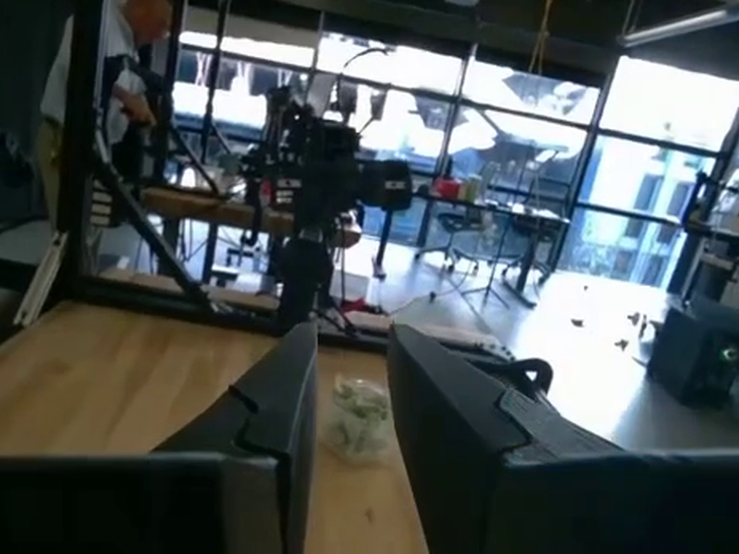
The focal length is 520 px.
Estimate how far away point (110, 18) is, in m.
0.734
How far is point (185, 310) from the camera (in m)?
0.824
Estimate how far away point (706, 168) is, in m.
4.538
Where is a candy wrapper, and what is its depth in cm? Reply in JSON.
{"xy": [358, 425], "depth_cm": 53.6}
